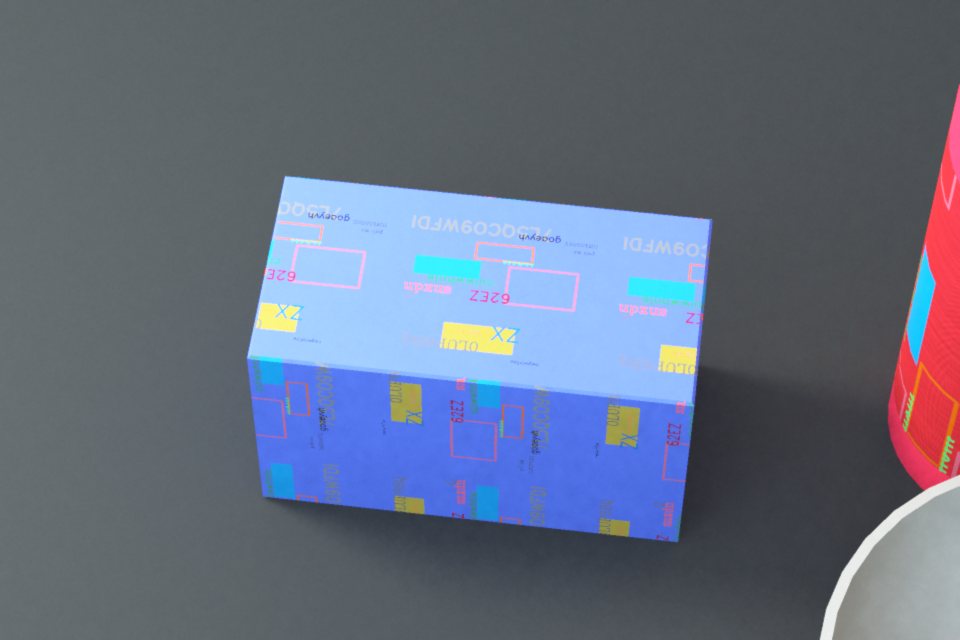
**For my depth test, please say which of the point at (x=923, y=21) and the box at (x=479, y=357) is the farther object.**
The point at (x=923, y=21)

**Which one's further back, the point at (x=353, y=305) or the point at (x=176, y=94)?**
The point at (x=176, y=94)

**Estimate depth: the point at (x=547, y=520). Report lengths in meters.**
Around 0.812 metres

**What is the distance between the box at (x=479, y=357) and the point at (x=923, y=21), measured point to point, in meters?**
Around 0.245 metres

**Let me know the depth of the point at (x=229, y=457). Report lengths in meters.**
Around 0.830 metres

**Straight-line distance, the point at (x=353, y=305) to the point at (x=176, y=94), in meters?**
Around 0.165 metres

